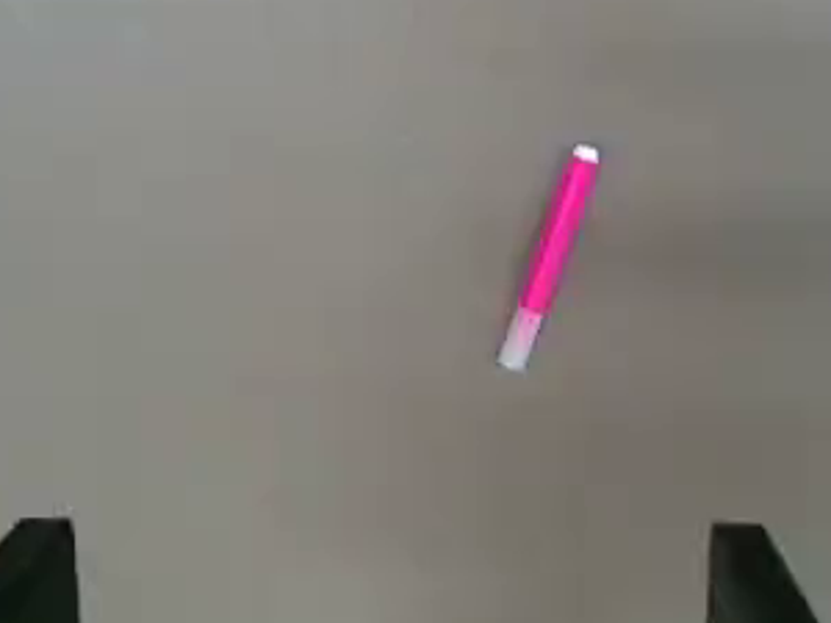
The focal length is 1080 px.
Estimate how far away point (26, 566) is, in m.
0.125
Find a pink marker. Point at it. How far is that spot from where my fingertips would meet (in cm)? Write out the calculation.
Where the fingertips would meet: at (399, 538), depth ~ 15.6 cm
Pink marker: at (549, 261), depth ~ 59.6 cm
Ahead = object depth - fingertip depth = 59.6 - 15.6 = 44.0 cm
Right of the fingertips ~ 6.0 cm
Down from the fingertips ~ -1.1 cm
Total distance = sqrt(ahead**2 + right**2 + down**2) = sqrt(44.0**2 + 6.0**2 + (-1.1)**2) = 44.4 cm
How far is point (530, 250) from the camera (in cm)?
60.5
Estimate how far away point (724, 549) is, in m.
0.137
